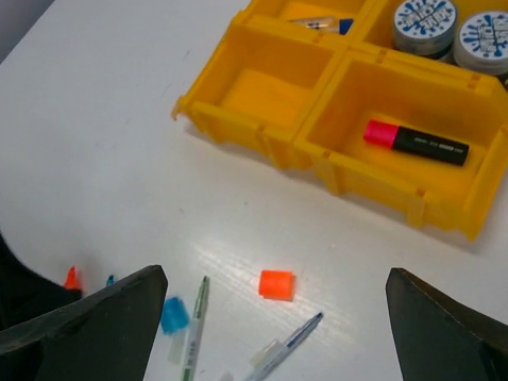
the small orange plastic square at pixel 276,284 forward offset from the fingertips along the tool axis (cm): 13.7
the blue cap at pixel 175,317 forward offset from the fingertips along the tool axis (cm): 11.7
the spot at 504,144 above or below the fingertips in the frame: above
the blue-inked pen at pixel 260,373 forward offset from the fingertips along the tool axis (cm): 6.3
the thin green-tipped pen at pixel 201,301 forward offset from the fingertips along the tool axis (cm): 13.1
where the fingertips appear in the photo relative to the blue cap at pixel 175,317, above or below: above
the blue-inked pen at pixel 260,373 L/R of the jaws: left
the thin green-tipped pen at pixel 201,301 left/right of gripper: left
